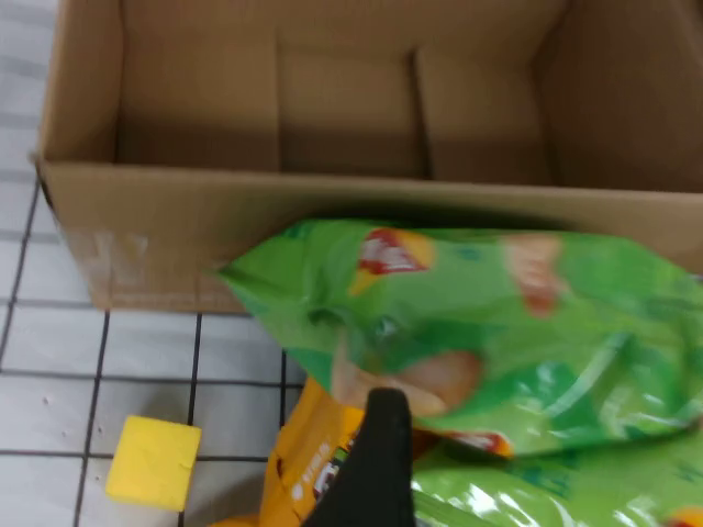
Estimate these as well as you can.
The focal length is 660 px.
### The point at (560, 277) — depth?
Around 23.6 centimeters

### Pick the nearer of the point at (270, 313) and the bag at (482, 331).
The bag at (482, 331)

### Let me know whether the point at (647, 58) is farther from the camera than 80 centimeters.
No

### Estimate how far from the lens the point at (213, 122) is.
Around 42.9 centimeters

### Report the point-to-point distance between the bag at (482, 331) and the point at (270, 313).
Around 8.1 centimeters

